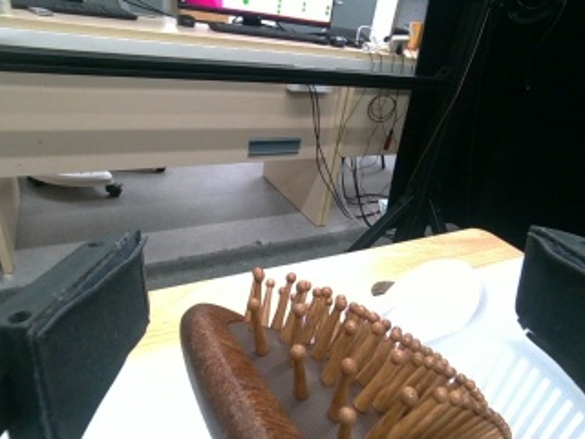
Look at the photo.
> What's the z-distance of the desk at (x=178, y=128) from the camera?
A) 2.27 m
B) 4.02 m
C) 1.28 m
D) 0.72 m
C)
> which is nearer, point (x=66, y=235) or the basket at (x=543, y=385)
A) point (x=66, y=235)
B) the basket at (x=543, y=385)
B)
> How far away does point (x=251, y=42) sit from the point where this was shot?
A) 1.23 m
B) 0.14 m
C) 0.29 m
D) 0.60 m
A)
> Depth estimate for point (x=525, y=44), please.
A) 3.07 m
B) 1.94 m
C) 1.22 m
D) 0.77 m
C)
